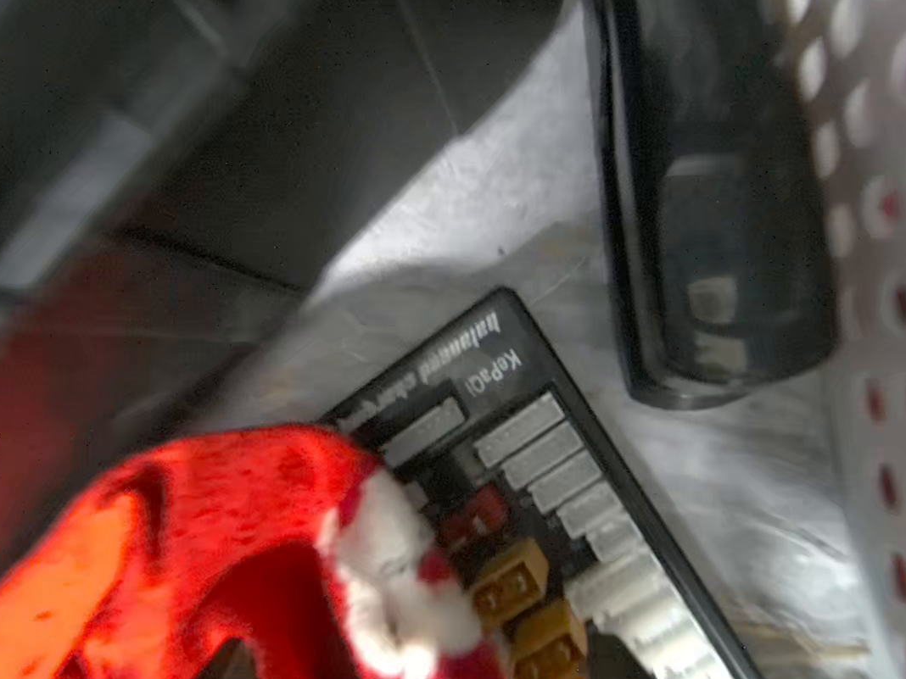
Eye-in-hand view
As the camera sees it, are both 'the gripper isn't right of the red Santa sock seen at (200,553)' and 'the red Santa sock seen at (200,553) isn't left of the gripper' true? no
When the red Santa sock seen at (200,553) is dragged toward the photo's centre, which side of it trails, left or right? left
